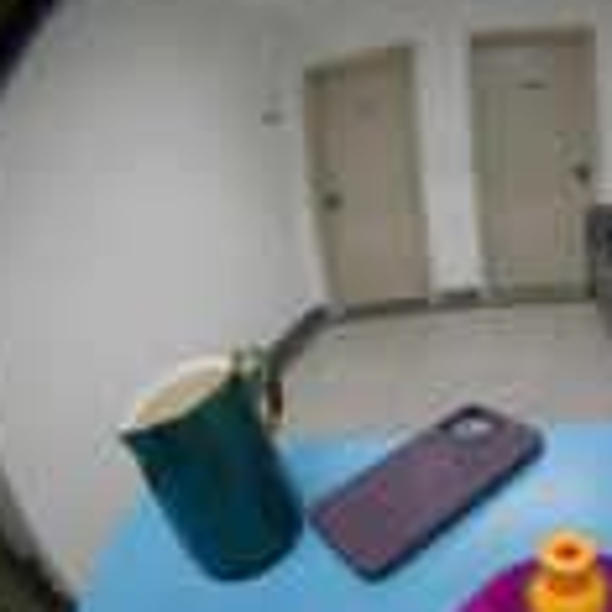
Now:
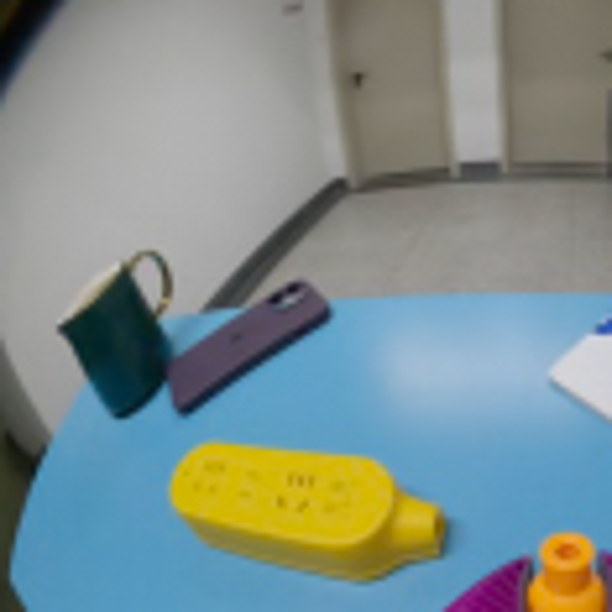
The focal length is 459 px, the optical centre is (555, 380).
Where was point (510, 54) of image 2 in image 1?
[484, 177]
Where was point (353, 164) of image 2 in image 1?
[332, 293]
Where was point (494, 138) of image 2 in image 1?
[473, 264]
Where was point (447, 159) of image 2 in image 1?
[427, 288]
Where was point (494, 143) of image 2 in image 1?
[473, 269]
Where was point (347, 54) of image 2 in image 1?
[324, 174]
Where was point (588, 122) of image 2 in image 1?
[563, 243]
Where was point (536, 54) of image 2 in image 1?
[510, 176]
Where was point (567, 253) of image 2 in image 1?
[566, 376]
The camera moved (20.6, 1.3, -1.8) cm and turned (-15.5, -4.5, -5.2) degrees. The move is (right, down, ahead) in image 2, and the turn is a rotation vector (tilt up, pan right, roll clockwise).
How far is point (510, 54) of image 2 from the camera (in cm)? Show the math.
In image 1: (484, 177)
Lens distortion: too large to triangulate
Depth ~ 267.0 cm
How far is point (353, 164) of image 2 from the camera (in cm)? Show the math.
In image 1: (332, 293)
Lens distortion: too large to triangulate
Depth ~ 312.3 cm
